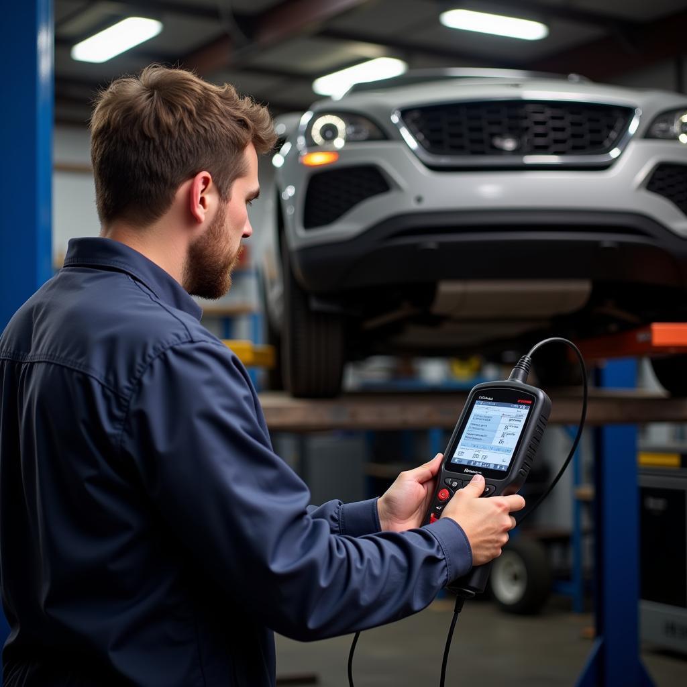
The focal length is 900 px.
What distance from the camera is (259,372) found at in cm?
699

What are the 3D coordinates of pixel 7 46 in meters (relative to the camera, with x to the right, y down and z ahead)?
(-0.69, -0.61, 1.84)

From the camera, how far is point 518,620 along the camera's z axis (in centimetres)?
572

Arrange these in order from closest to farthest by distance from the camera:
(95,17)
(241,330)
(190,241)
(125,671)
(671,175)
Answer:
(125,671)
(190,241)
(671,175)
(95,17)
(241,330)

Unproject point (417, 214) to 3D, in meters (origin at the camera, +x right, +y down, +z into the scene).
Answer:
(0.21, -0.36, 2.53)

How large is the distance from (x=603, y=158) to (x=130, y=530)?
201 centimetres

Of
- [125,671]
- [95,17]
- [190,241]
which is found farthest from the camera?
[95,17]

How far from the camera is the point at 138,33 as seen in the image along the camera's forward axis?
841 cm

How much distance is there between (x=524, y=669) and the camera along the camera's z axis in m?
4.66

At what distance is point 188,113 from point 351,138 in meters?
1.57

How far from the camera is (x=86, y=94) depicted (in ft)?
33.0

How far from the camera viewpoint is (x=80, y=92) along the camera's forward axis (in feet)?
33.1

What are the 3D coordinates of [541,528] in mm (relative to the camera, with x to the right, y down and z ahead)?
(1522, 1419, 6930)

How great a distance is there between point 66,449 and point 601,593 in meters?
3.11

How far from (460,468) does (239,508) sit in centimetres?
49

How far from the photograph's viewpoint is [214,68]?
28.8 ft

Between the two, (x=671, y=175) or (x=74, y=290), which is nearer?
(x=74, y=290)

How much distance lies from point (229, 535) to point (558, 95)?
2.08 m

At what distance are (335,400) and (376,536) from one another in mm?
1642

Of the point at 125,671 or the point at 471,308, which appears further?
the point at 471,308

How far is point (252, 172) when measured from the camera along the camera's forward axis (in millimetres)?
1266

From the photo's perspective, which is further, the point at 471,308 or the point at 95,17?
the point at 95,17

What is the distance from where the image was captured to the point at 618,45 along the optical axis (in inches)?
333
